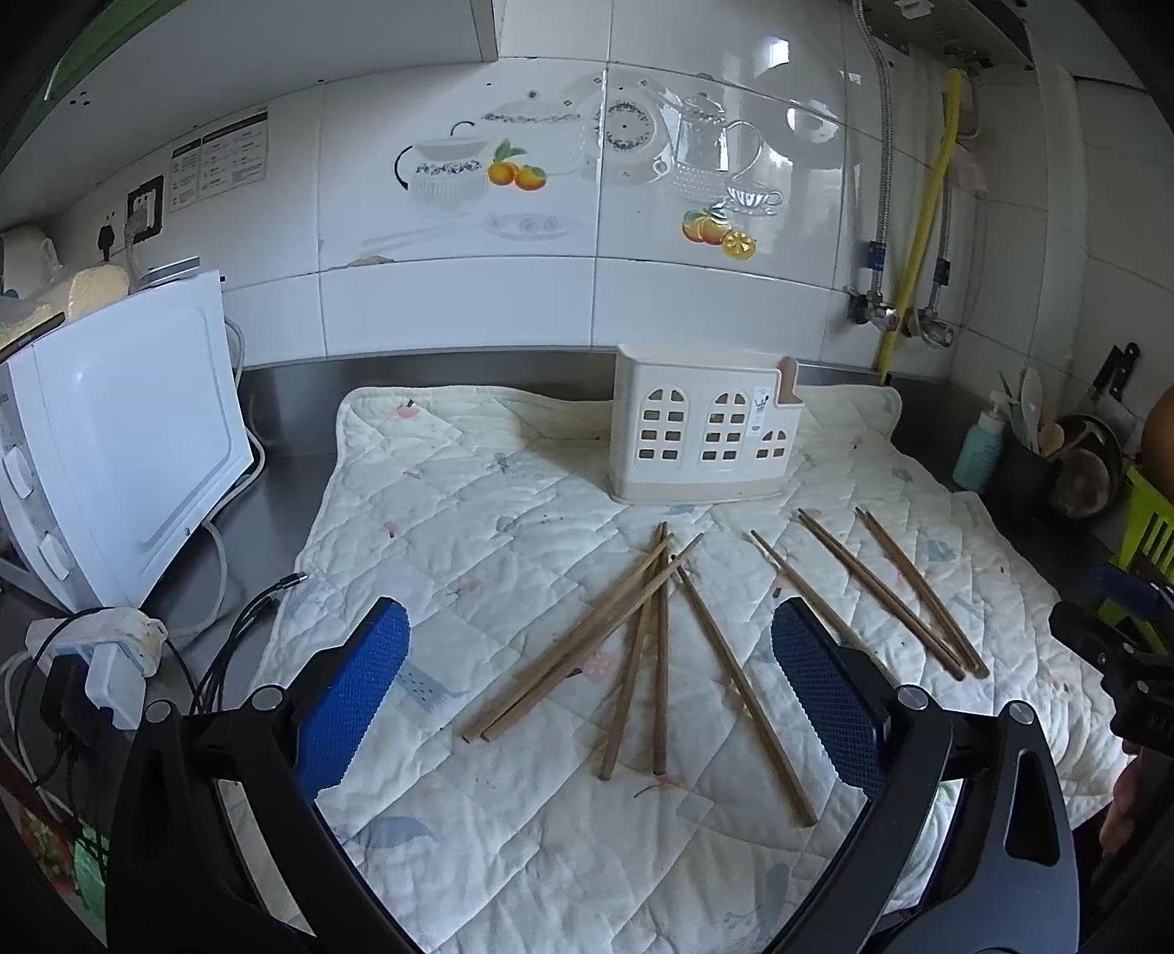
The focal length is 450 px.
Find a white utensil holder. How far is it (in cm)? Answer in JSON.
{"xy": [703, 425], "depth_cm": 40.7}
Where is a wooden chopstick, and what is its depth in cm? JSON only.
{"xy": [784, 770], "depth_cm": 19.7}
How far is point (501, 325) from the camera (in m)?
0.500
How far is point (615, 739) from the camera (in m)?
0.224
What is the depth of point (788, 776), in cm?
19.3
